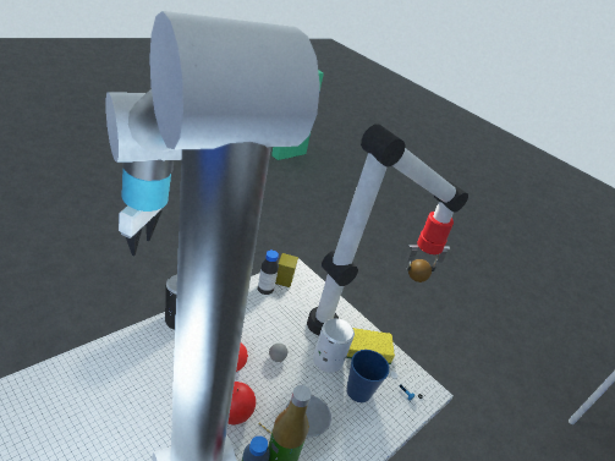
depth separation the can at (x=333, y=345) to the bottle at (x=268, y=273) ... 18 centimetres
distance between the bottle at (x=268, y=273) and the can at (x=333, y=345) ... 28 centimetres
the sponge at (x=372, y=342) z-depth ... 113 centimetres
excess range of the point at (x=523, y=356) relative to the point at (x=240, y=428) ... 143 centimetres
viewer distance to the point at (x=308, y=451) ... 91 centimetres
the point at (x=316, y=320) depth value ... 116 centimetres
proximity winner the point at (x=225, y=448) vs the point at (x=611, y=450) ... the point at (x=225, y=448)
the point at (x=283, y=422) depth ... 78 centimetres
